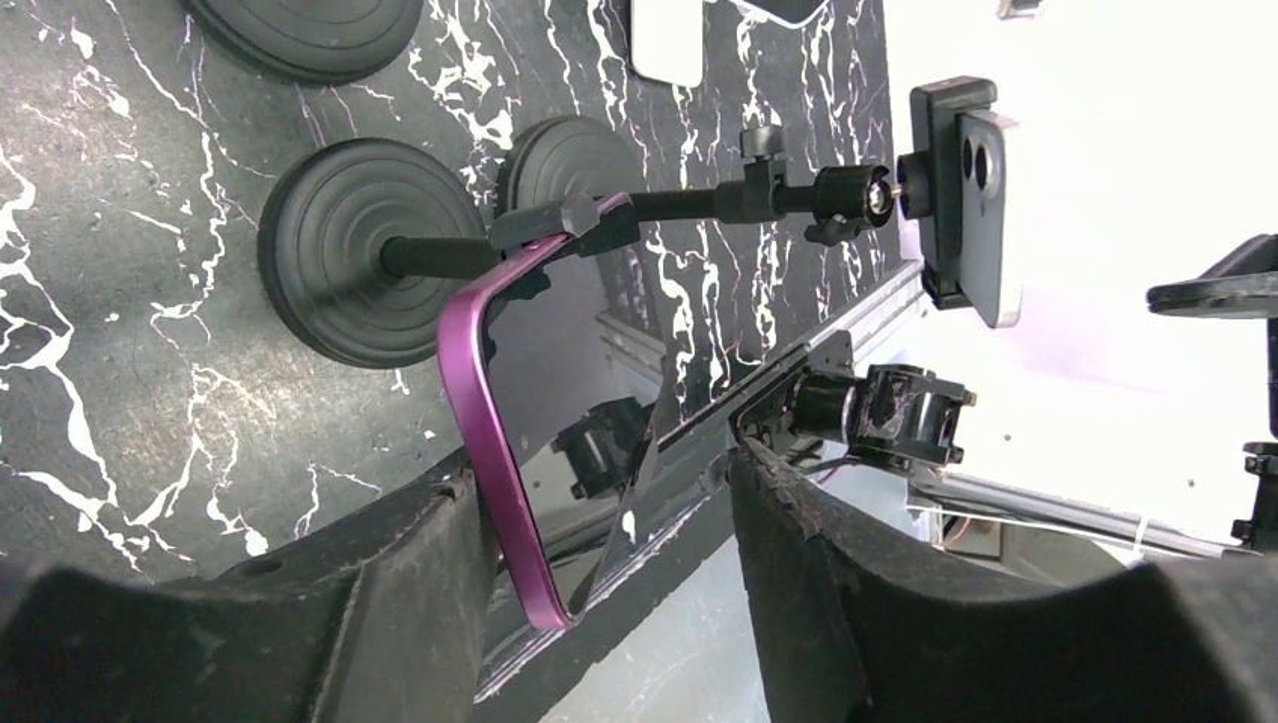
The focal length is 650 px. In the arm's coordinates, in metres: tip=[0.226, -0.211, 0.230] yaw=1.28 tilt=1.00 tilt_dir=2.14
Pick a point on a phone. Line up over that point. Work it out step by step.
Phone: pixel (552, 405)
Going straight down, the gripper lands at: (595, 438)
Error right in the picture ≈ -0.019 m
Error up in the picture ≈ 0.012 m
Picture right, in the arm's axes = (cos(yaw), sin(yaw)) = (cos(1.28), sin(1.28)) = (0.287, 0.958)
Picture up, in the arm's axes = (-sin(yaw), cos(yaw)) = (-0.958, 0.287)
Move = error right × picture right + error up × picture up = -0.019 × (0.287, 0.958) + 0.012 × (-0.958, 0.287) = (-0.017, -0.015) m
Target = tip + move = (0.226, -0.211) + (-0.017, -0.015) = (0.209, -0.226) m
Length of the move = √((-0.017)² + (-0.015)²) = 0.023 m
Lined up before the move (within 0.02 m)? 0.023 ≥ 0.02, so no
